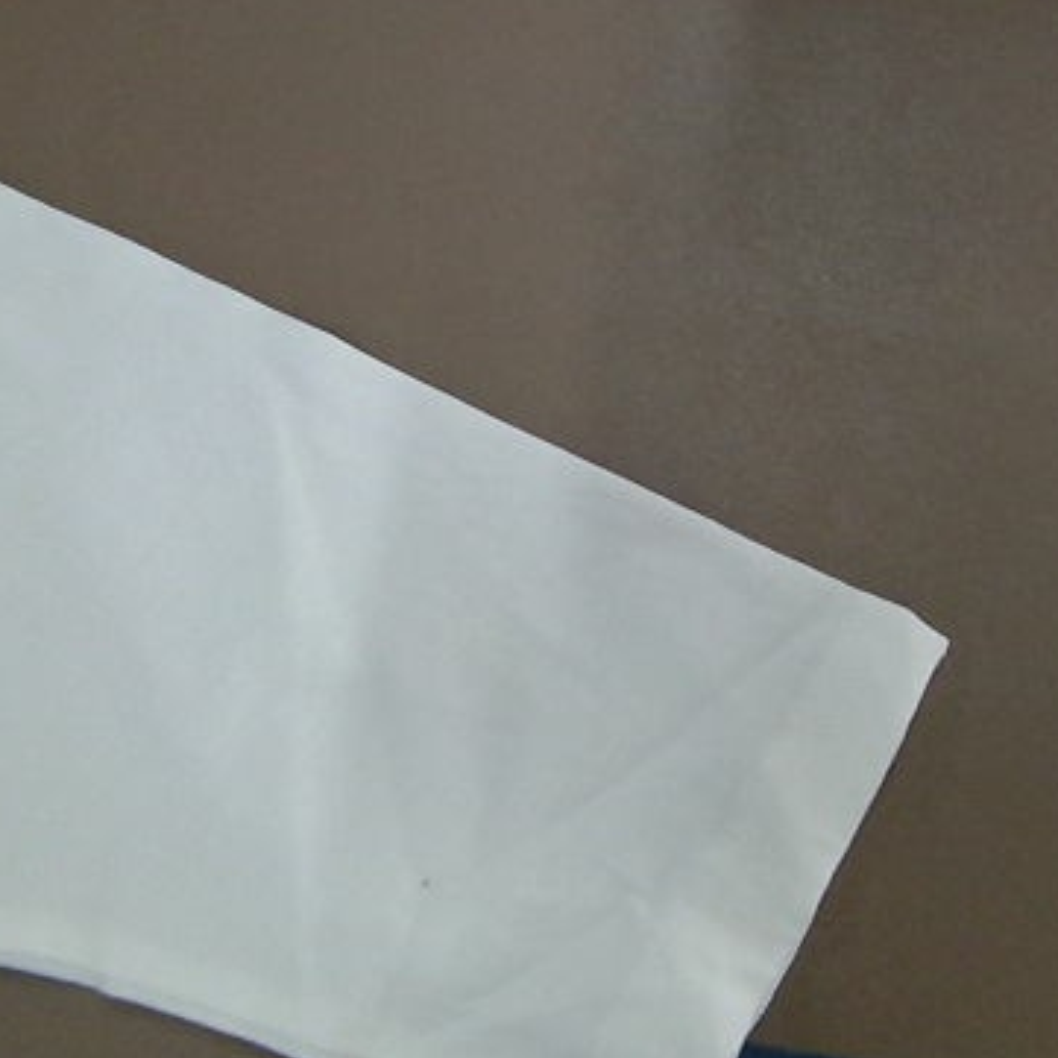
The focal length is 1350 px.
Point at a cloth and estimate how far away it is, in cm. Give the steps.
Pixel: (156, 657)
Endpoints: (39, 970), (325, 334)
Size in the image = √((325 − 39)² + (970 − 334)²) = 697 px
Real size ≈ 14.7 cm
Distance from the camera = focal length × real size ÷ size in the image = 1350 × 14.7 ÷ 697 = 28.5 cm
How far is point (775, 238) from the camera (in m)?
0.312
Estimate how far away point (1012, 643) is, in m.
0.284
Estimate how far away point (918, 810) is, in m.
0.275
